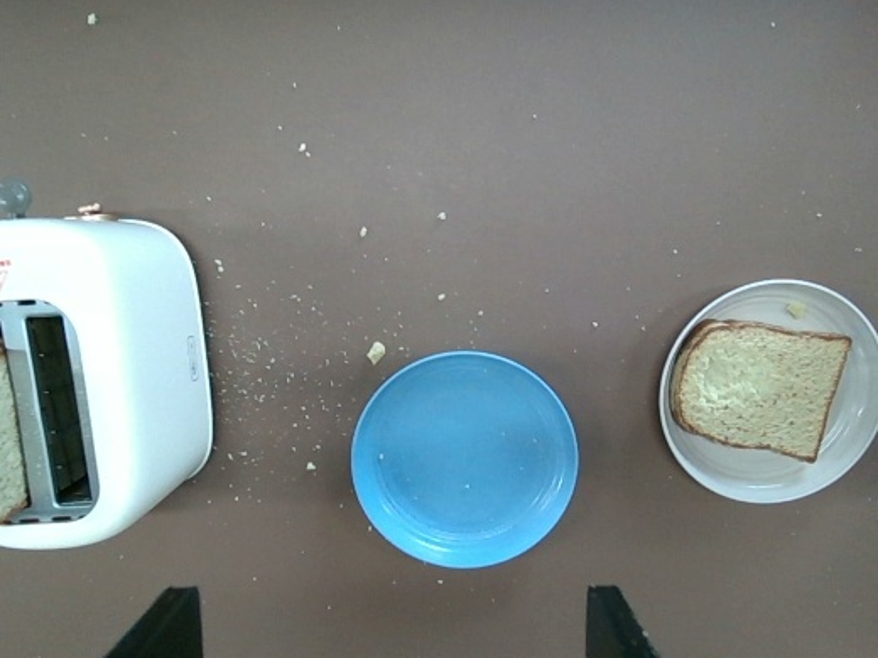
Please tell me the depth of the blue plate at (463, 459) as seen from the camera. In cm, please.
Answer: 58.8
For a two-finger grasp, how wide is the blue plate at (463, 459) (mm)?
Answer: 197
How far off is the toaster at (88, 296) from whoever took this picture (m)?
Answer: 0.411
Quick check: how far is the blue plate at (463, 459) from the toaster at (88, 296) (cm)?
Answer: 32.8
